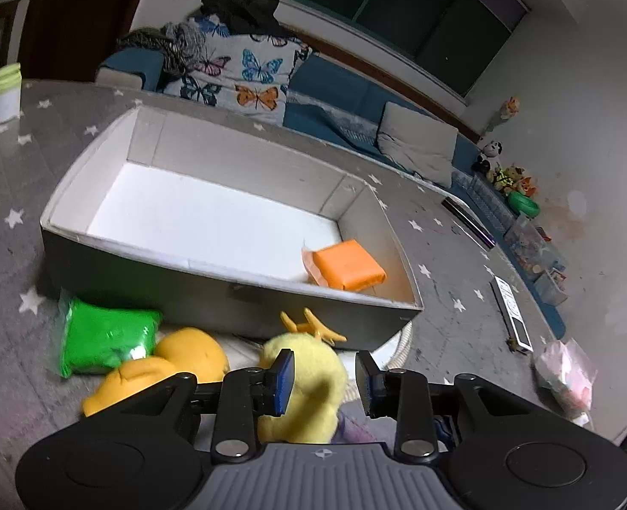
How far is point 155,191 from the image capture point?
0.947 ft

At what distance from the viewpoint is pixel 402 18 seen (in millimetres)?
2112

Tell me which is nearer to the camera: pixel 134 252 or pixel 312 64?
pixel 134 252

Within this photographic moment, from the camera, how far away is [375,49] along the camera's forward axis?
7.008ft

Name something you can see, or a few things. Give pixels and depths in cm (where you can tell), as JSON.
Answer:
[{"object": "blue sofa", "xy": [344, 95], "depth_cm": 178.6}, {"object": "butterfly-print cushion", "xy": [246, 74], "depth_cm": 134.3}, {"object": "orange toy", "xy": [186, 364], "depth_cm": 15.1}, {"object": "yellow chick", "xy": [302, 390]}, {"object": "green packet", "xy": [105, 343], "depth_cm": 15.3}, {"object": "pale pillow", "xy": [416, 144], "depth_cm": 193.4}]

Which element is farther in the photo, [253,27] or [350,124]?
[350,124]

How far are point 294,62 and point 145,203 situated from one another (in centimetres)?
151.4

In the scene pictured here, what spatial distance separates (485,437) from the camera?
0.184ft

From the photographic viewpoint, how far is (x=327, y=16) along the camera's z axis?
1.913m

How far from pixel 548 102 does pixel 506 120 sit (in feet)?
1.504

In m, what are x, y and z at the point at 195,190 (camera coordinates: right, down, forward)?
(-0.125, -0.070, 0.319)

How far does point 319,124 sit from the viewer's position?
172.8cm

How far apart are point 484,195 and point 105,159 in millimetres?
2415

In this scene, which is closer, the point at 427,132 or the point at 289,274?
the point at 289,274

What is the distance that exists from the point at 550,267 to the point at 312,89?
1.814 metres

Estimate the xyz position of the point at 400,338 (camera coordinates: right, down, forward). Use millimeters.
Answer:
(90, 86, 313)

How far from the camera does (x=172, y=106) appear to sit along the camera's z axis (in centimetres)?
45.5

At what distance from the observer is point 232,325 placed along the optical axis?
220 millimetres
